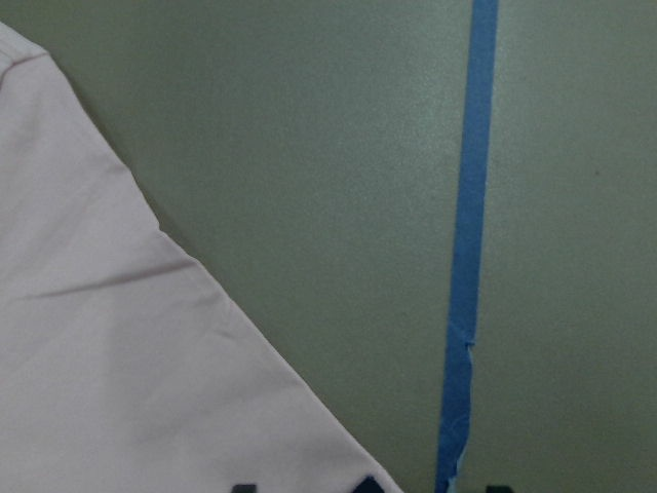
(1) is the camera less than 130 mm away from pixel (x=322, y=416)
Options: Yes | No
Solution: No
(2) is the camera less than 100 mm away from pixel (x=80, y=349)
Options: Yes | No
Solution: No
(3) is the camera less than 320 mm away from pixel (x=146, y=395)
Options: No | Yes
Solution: Yes
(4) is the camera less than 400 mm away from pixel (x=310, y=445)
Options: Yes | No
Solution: Yes
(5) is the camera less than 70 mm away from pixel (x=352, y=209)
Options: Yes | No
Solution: No
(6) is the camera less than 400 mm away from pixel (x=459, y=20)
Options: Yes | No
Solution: Yes
